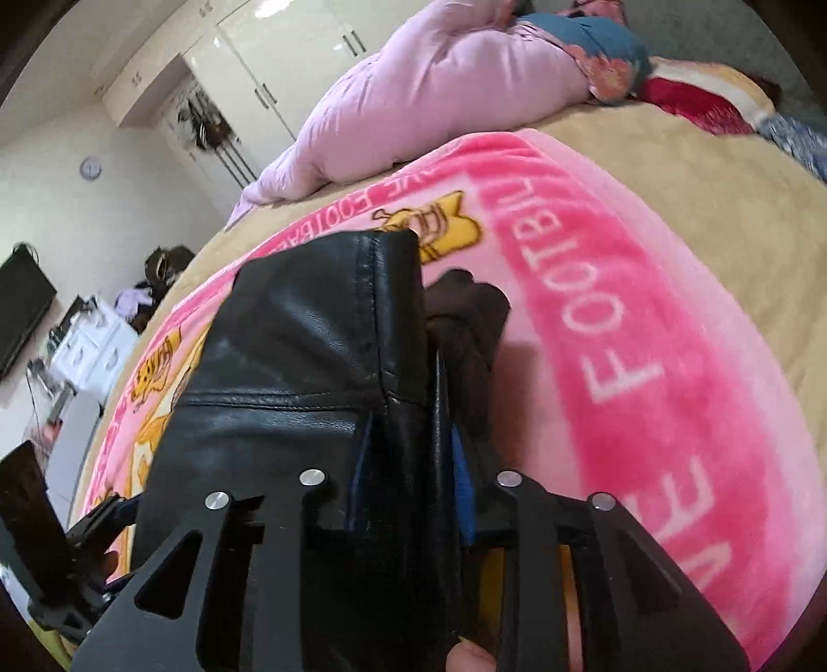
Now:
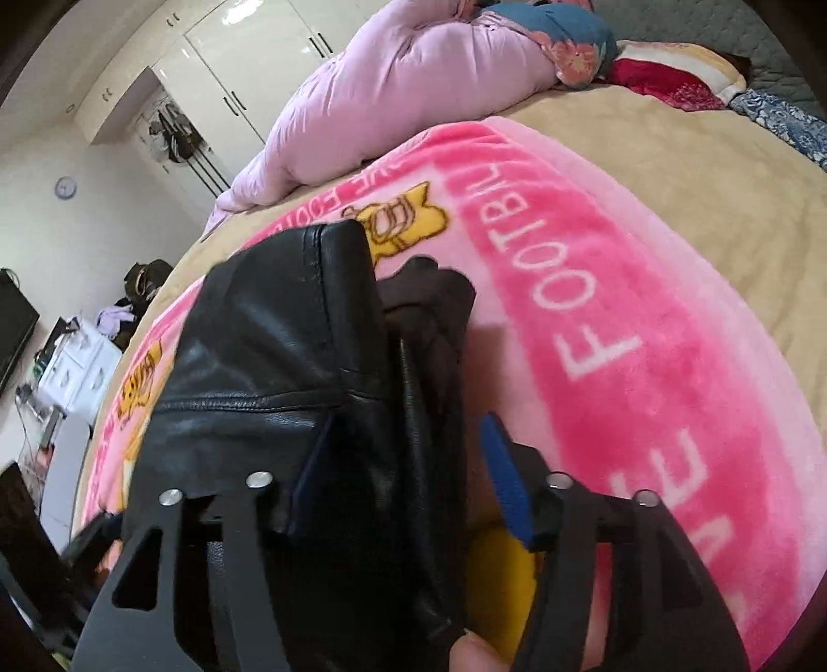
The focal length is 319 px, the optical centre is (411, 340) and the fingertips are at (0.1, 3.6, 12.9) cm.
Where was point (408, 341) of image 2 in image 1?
[443, 351]
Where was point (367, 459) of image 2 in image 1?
[400, 461]
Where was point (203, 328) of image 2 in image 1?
[235, 321]
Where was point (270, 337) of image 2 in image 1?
[312, 336]
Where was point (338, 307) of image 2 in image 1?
[386, 313]
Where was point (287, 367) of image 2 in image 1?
[327, 366]
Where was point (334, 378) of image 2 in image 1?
[375, 380]
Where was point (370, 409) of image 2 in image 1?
[404, 413]
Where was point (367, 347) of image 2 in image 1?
[408, 353]
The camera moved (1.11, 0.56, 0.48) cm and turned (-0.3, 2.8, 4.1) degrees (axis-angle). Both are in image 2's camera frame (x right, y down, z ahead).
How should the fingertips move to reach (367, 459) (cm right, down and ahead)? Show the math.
Same point in image 1: (400, 461)
Lens distortion: too large to triangulate
Estimated depth ≈ 11.4 cm
Right of the camera ≈ -1.7 cm
Down from the camera ≈ 4.5 cm
From the fingertips = (right, down, depth) - fingertips = (-1.7, 4.5, 11.4) - (0.1, 3.6, 12.9) = (-1.8, 0.9, -1.5) cm
If I closed now, would that point be between the fingertips? yes
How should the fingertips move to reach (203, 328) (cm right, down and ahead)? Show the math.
Same point in image 1: (235, 321)
Lens distortion: too large to triangulate
Estimated depth ≈ 16.5 cm
Right of the camera ≈ -12.8 cm
Down from the camera ≈ -0.7 cm
From the fingertips = (right, down, depth) - fingertips = (-12.8, -0.7, 16.5) - (0.1, 3.6, 12.9) = (-12.9, -4.3, 3.6) cm
If I closed now, would that point be between the fingertips? no
